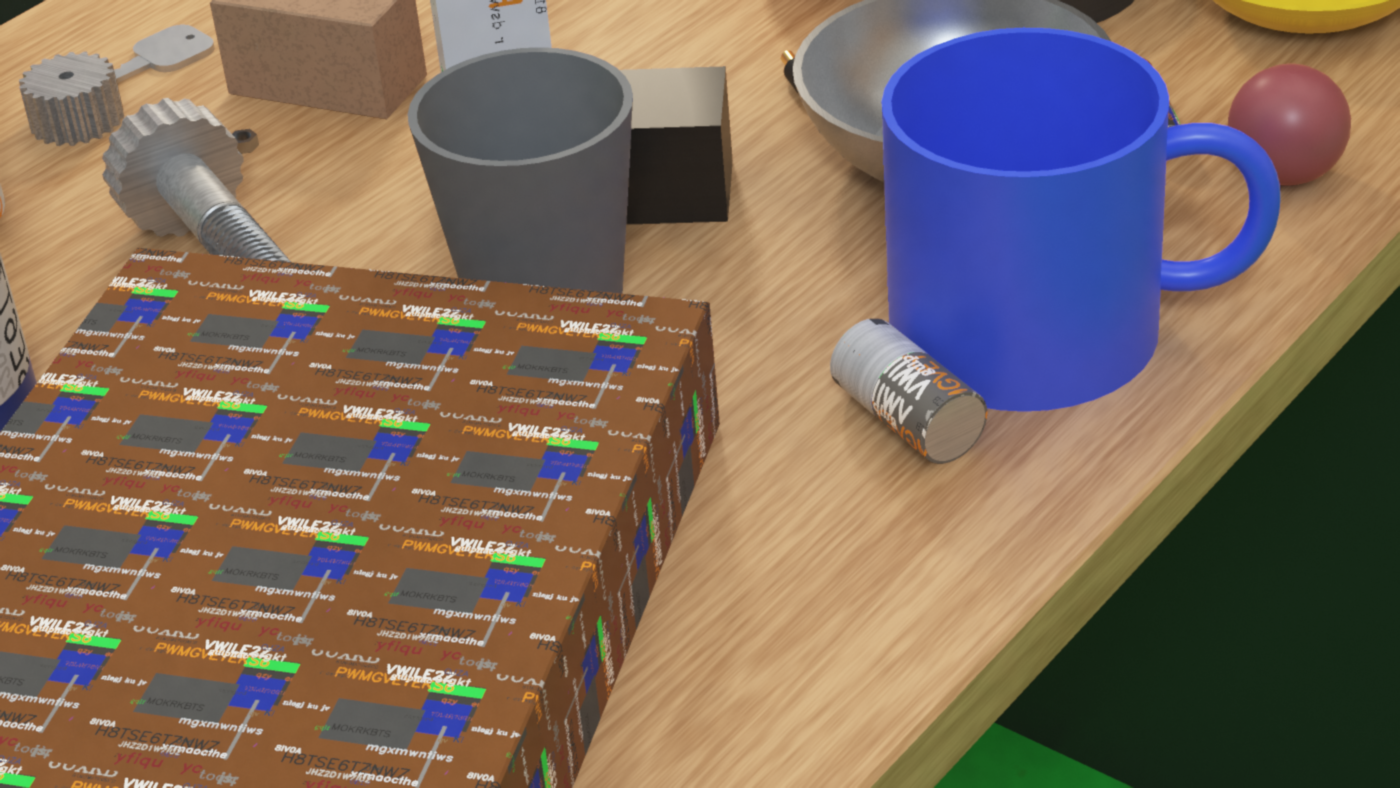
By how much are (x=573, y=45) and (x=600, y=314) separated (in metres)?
0.262

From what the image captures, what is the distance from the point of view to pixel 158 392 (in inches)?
31.47

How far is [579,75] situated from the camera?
879 millimetres

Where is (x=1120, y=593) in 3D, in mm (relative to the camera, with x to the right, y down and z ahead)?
(247, 117, 1541)

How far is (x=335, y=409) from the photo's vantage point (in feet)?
2.579

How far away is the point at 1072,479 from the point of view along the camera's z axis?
81.4cm

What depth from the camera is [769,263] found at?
3.015 feet

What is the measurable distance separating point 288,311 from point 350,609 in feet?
0.482

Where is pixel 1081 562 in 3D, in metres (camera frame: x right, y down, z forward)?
(0.114, 0.051, 0.785)

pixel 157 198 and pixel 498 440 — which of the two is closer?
pixel 498 440

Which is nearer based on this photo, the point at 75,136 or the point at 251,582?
the point at 251,582

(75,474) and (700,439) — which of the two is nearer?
(75,474)

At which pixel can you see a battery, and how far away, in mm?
(908, 390), 817 mm

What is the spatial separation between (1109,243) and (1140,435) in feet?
0.209

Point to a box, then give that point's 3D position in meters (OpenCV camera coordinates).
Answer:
(322, 52), at (-0.145, -0.131, 1.006)

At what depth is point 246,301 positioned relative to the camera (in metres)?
0.835

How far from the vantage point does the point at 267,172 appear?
0.990 meters

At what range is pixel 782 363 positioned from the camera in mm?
872

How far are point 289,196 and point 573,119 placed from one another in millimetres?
141
